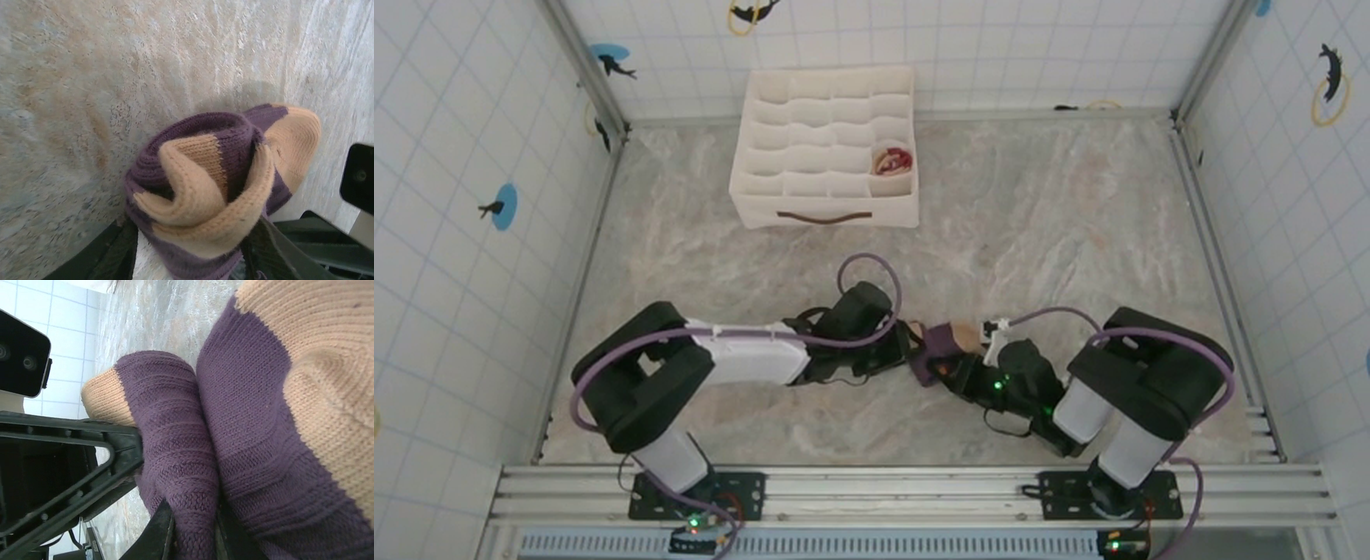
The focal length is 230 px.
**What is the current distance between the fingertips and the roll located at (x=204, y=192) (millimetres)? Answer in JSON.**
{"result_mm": 29}

